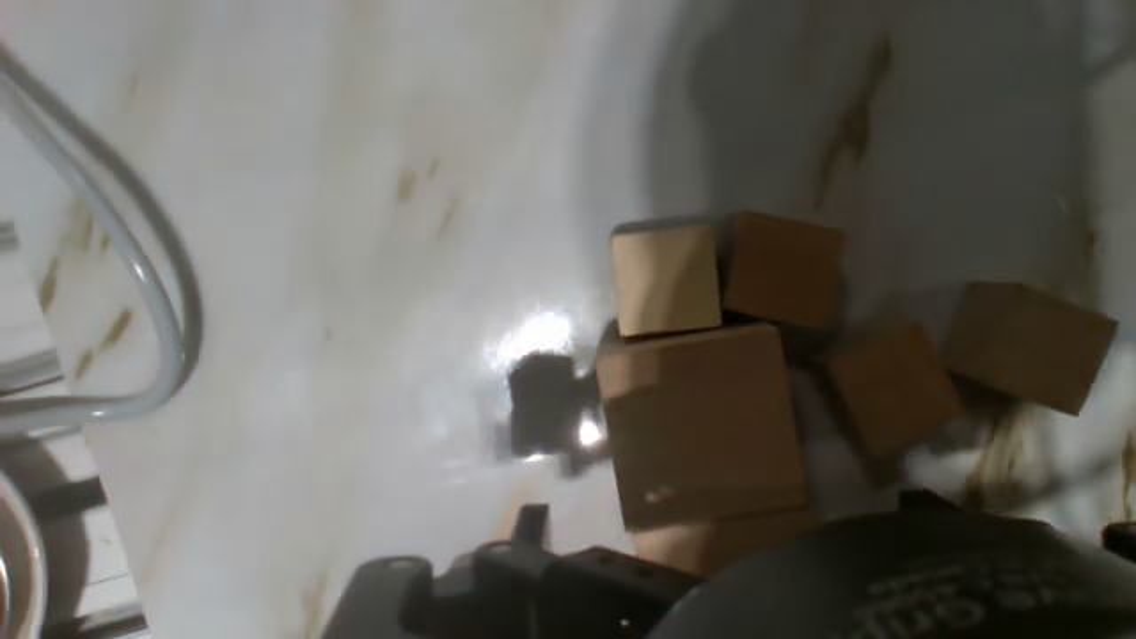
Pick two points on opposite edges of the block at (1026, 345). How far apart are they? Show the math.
True size ≈ 2.9 cm
Opposite edges: (1008, 393), (1047, 295)
Size in the image = √((1047 - 1008)² + (393 - 295)²) = 105 px
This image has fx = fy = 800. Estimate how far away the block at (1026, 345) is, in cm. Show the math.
Distance = focal length × true size / size in the image = 800 × 2.9 / 105 = 22.1 cm
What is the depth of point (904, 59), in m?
0.254
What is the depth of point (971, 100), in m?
0.254
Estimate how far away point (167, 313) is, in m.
0.249
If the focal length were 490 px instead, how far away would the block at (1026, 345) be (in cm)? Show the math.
Distance = focal length × true size / size in the image = 490 × 2.9 / 105 = 13.5 cm
